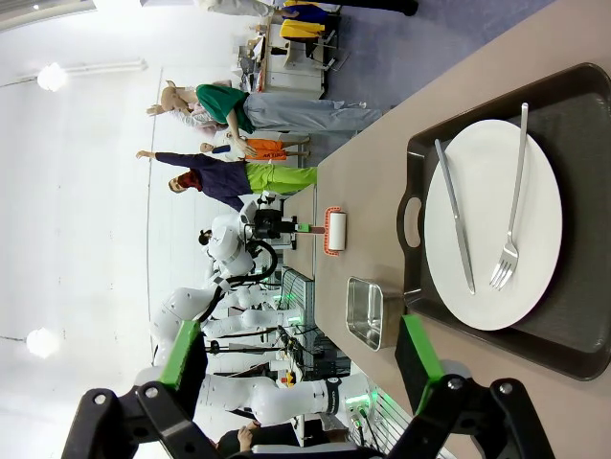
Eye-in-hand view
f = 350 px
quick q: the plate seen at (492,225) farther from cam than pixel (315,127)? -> no
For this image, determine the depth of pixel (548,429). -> 0.26 m
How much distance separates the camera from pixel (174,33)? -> 4.03 m
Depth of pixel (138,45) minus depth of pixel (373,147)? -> 3.28 m
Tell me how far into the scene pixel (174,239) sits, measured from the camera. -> 4.47 m
